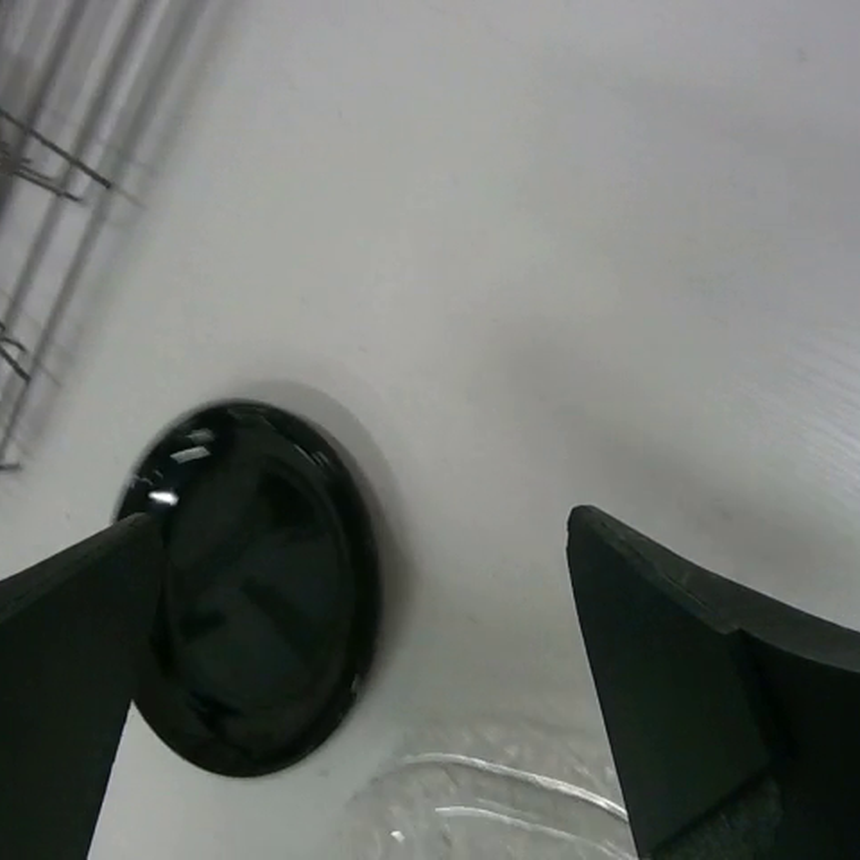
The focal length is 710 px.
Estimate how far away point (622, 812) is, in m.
0.213
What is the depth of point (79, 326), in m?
0.385
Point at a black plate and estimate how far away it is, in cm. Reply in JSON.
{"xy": [264, 636], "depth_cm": 28.3}
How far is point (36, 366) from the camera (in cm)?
40.3
